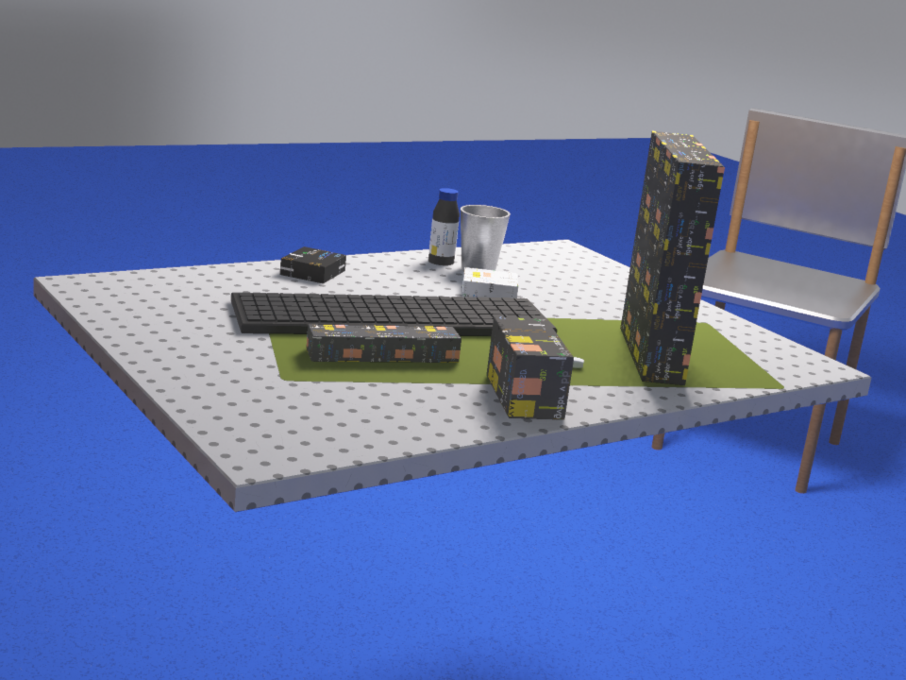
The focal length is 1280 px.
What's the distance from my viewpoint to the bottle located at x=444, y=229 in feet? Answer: 6.6
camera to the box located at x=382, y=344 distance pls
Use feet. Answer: 5.2
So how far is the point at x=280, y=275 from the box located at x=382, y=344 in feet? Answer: 1.2
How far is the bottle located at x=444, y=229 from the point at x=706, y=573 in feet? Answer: 3.7
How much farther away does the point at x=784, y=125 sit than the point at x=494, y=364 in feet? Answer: 5.9
